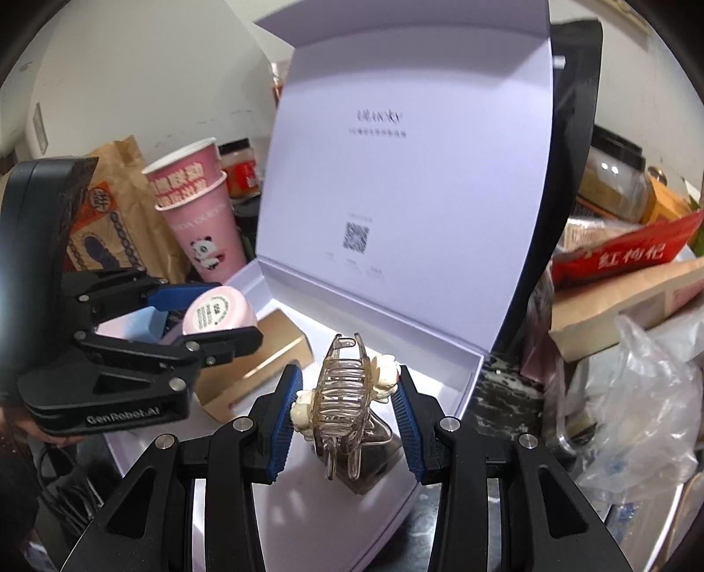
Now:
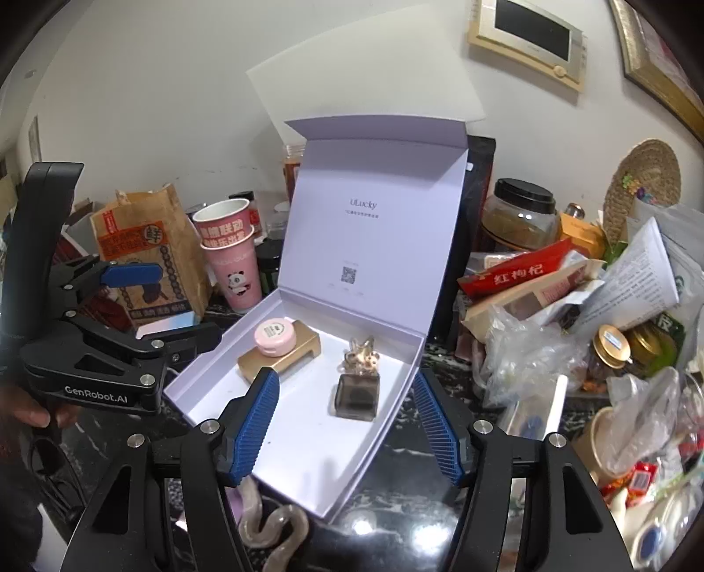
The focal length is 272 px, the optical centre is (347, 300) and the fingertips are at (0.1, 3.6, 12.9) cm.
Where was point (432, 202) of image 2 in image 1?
[500, 109]
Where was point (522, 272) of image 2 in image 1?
[638, 253]
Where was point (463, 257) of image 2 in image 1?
[559, 211]
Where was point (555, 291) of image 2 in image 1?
[689, 293]
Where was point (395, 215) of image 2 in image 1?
[437, 130]
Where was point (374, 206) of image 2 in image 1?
[398, 117]
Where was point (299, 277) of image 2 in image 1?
[285, 242]
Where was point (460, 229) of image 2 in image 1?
[555, 158]
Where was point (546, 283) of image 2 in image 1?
[684, 281]
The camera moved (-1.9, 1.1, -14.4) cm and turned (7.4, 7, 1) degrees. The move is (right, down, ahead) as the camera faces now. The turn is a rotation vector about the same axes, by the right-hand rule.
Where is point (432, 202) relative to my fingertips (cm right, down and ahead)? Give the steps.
In image 1: (500, 109)
Lens distortion: too large to triangulate
Estimated depth ≈ 27.7 cm
Right of the camera ≈ 9.5 cm
Down from the camera ≈ -10.9 cm
From the fingertips = (right, down, depth) - fingertips = (9.5, -10.9, 27.7) - (0.1, 3.6, 12.9) = (9.4, -14.5, 14.8) cm
Between the fingers? no
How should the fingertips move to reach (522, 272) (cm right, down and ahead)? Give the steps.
In image 1: (638, 253)
Lens distortion: too large to triangulate
Estimated depth ≈ 27.3 cm
Right of the camera ≈ 20.8 cm
Down from the camera ≈ -3.4 cm
From the fingertips = (right, down, depth) - fingertips = (20.8, -3.4, 27.3) - (0.1, 3.6, 12.9) = (20.7, -7.0, 14.4) cm
Between the fingers? no
